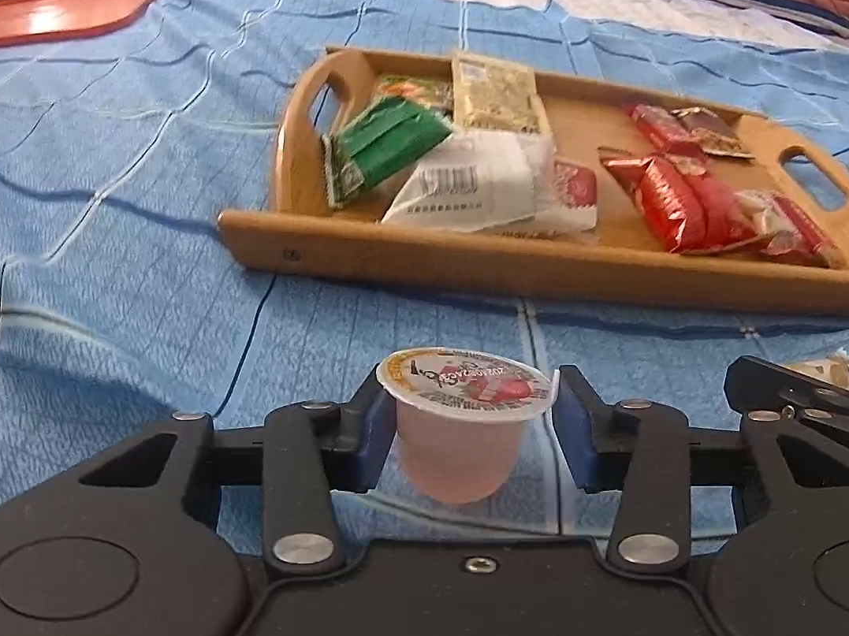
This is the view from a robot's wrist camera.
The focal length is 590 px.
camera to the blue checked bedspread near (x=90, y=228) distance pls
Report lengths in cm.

23.2

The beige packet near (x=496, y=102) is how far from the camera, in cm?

38.5

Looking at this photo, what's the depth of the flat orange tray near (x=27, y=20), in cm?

51.9

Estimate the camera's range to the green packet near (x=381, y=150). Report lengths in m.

0.275

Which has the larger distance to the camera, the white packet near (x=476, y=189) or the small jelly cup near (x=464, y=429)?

white packet

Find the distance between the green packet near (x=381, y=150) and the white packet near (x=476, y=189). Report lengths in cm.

5.4

